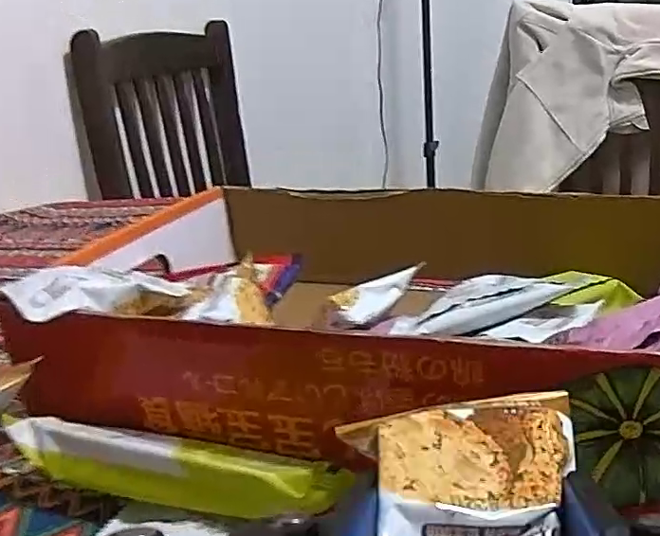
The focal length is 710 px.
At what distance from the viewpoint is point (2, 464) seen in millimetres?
312

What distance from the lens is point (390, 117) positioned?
1.898 metres

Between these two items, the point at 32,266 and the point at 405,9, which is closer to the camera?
the point at 32,266

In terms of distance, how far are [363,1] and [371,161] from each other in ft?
1.423

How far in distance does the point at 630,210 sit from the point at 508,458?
312 mm

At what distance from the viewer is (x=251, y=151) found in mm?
1427

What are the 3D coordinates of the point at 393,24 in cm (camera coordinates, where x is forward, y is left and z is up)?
(181.5, -14.9, 65.6)

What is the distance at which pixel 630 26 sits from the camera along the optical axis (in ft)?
3.494

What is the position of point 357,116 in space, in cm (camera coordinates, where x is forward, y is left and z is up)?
(180.3, -6.4, 39.0)

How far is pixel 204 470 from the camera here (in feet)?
0.787

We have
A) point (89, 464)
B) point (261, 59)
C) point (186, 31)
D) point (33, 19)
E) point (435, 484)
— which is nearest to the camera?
point (435, 484)

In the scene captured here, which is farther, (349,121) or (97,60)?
(349,121)

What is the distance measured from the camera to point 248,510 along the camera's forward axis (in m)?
0.233

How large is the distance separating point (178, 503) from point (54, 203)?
77.0cm

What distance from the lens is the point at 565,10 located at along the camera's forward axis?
3.632ft

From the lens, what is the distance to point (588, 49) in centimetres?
109.0

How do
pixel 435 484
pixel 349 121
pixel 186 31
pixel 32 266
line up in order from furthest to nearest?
pixel 349 121 → pixel 186 31 → pixel 32 266 → pixel 435 484

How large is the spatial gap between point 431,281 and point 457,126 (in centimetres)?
149.6

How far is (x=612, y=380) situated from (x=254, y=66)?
1309 mm

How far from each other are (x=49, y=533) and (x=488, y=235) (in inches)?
12.35

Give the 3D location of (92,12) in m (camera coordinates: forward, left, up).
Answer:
(1.001, 0.380, 0.392)

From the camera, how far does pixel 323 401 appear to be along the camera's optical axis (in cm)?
25.7

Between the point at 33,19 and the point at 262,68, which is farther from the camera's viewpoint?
the point at 262,68
